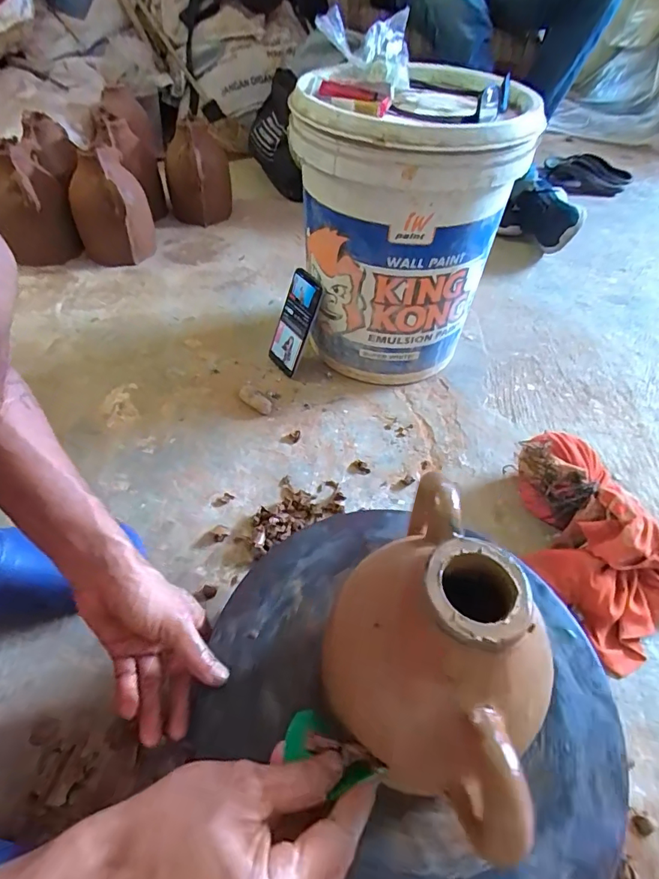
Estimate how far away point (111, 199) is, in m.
0.879
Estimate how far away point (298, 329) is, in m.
0.748
